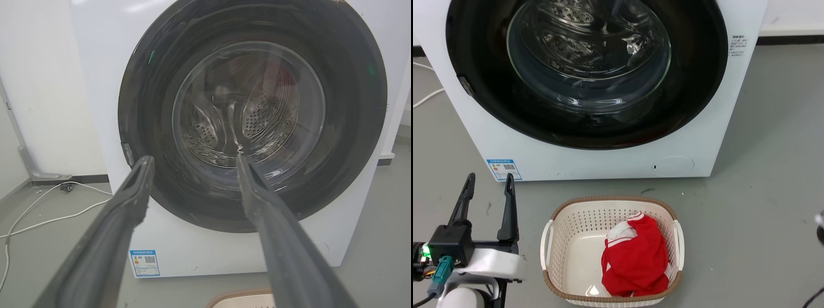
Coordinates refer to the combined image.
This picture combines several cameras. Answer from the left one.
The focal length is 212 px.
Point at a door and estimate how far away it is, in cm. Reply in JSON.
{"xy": [194, 159], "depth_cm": 49.7}
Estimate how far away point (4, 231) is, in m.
0.85
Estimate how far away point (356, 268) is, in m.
0.63
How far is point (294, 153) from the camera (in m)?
0.48
